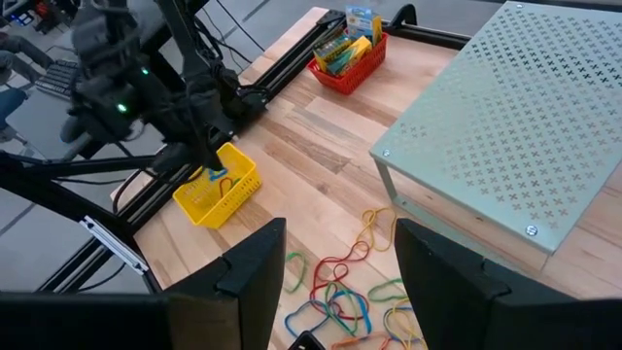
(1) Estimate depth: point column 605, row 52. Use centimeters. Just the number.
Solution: 35.7
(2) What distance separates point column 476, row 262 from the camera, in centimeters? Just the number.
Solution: 7.1
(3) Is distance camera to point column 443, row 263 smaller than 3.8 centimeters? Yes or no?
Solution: no
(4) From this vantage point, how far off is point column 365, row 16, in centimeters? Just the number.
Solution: 62.3
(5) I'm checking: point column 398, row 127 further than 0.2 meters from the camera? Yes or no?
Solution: yes
